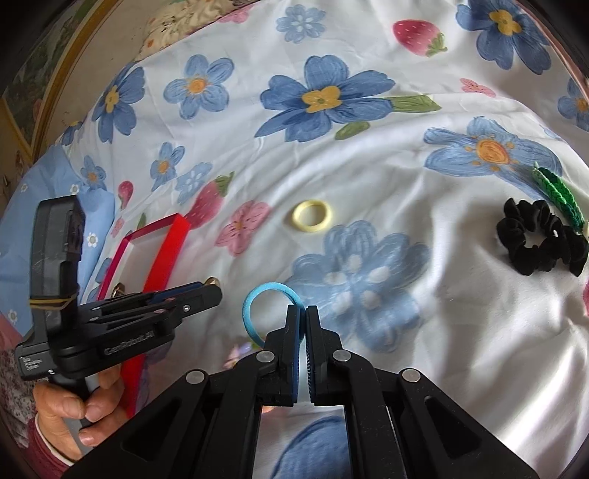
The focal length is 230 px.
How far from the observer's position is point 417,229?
15.4cm

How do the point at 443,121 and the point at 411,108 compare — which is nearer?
the point at 443,121

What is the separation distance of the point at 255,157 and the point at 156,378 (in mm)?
345

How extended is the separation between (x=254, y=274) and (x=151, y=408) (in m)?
0.16

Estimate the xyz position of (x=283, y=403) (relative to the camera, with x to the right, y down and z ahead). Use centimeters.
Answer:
(-0.5, 5.2, 6.6)

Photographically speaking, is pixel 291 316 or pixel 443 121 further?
pixel 443 121

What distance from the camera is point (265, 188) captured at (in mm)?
280

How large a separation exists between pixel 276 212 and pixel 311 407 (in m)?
0.19

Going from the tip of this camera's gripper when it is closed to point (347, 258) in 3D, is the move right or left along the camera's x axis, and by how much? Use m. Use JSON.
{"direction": "right", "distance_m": 0.037}

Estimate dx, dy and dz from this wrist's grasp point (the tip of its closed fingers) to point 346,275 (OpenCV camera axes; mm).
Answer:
(35, -20, 37)

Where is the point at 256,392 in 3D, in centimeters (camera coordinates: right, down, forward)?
(-1.4, 4.6, 6.4)

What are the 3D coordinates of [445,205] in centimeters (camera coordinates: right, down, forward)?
(11.5, -3.7, 14.8)

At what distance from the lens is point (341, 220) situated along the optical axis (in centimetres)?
19.6

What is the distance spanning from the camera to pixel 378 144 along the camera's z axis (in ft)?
0.77

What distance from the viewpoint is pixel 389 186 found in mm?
187

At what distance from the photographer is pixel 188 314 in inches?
6.12

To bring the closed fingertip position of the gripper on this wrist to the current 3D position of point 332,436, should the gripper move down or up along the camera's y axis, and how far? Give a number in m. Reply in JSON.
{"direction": "down", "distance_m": 0.065}

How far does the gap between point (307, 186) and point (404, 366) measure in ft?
0.64

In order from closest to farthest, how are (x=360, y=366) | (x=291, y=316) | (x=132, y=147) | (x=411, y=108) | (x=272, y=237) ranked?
(x=360, y=366) < (x=291, y=316) < (x=272, y=237) < (x=411, y=108) < (x=132, y=147)

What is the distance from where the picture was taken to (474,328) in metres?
0.10

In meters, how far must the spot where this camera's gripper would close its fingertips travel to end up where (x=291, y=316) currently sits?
0.02

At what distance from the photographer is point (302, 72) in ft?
1.21

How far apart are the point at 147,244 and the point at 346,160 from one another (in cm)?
34.4

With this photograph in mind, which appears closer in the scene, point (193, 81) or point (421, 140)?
point (421, 140)

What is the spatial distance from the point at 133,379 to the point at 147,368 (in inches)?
0.99

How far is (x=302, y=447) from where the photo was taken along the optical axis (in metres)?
0.09

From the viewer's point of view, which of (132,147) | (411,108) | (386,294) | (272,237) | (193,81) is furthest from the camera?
(132,147)
